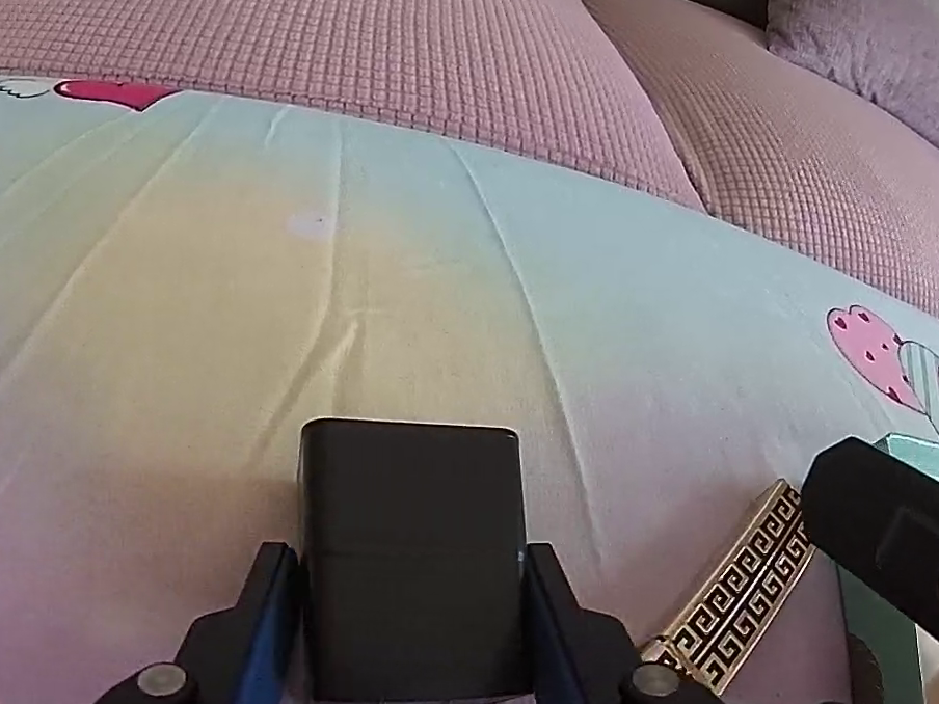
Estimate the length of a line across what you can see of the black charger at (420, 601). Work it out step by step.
True size ≈ 3.5 cm
Edges: (306, 606), (520, 597)
Apparent size = sqrt((520 - 306)^2 + (606 - 597)^2) = 214 px
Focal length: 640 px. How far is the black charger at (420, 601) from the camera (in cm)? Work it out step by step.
Distance from the camera = focal length * true size / apparent size = 640 * 3.5 / 214 = 10.5 cm
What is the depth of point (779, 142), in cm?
36.2
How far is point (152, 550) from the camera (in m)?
0.119
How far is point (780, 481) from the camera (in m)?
0.148
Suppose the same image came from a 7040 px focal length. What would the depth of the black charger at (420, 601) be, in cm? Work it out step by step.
Distance from the camera = focal length * true size / apparent size = 7040 * 3.5 / 214 = 115.1 cm
